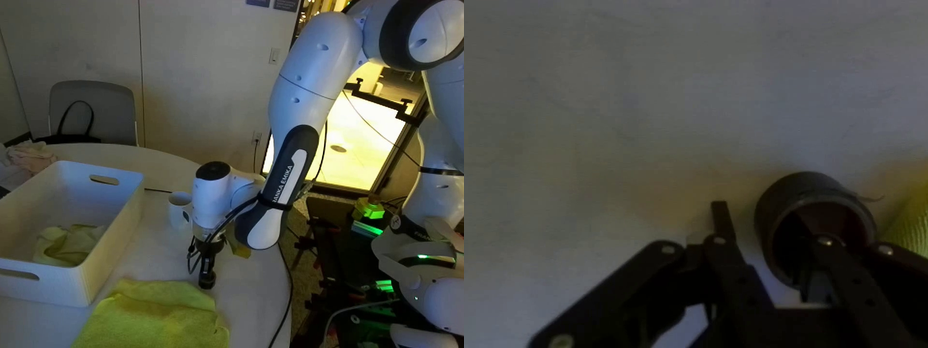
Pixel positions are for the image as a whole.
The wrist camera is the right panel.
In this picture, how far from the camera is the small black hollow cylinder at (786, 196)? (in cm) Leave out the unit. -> 15.2
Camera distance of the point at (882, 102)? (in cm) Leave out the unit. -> 15.8
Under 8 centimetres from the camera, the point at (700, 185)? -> Nope.
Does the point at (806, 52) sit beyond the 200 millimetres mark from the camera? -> Nope.
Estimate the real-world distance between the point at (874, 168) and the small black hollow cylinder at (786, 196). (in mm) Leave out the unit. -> 48
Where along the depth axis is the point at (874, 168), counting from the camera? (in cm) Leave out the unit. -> 16.6
